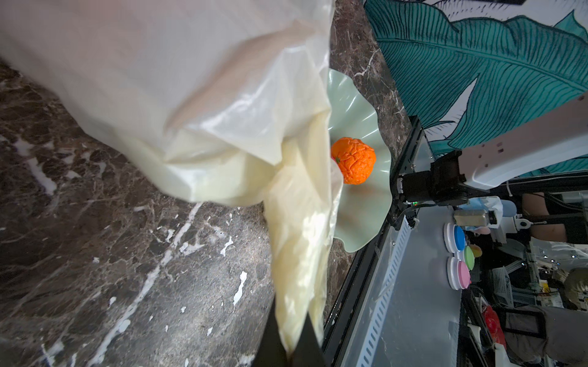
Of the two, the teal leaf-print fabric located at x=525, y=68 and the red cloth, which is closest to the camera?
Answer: The teal leaf-print fabric
